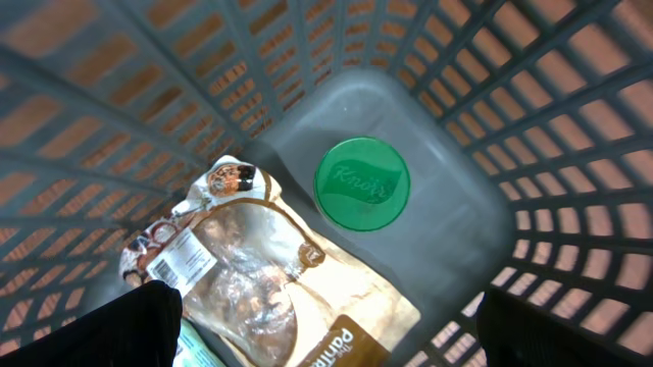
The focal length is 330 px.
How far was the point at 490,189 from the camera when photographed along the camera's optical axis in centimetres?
30.0

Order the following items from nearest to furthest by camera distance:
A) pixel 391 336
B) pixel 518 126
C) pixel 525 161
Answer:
pixel 518 126
pixel 525 161
pixel 391 336

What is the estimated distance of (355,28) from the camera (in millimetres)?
236

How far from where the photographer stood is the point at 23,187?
148 mm

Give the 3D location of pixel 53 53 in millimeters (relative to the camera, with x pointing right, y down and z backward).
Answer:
(-93, -44, -111)

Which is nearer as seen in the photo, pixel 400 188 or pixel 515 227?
pixel 400 188

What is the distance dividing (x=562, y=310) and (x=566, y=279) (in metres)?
0.026

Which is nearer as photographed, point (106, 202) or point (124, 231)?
point (106, 202)

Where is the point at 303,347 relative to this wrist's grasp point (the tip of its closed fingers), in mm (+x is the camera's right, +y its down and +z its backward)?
(-18, 94, -165)

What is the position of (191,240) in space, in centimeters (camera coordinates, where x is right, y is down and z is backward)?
(-11.0, 4.4, -26.6)

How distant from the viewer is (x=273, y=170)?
0.986 ft

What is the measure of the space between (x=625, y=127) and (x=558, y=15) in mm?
70

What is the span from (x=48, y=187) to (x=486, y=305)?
0.638 ft

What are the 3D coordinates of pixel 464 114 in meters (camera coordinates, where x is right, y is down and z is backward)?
(0.108, -0.056, -0.261)

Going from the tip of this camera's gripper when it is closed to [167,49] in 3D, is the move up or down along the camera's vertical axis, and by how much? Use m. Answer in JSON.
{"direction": "up", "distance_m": 0.093}

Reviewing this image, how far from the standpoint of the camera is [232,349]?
270mm

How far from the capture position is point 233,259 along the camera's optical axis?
0.267 meters

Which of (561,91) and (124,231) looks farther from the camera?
(124,231)

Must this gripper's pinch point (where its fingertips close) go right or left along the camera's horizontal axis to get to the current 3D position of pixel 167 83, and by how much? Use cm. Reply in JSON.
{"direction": "left", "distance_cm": 7.7}

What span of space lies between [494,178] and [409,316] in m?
0.142

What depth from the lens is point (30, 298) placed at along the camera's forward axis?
0.226 metres

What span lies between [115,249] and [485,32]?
306 millimetres

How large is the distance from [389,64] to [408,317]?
221 millimetres

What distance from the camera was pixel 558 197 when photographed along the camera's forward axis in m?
0.241

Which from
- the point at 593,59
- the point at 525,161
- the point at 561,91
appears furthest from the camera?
the point at 525,161

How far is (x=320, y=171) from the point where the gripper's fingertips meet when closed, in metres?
0.134

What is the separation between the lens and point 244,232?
0.894 feet
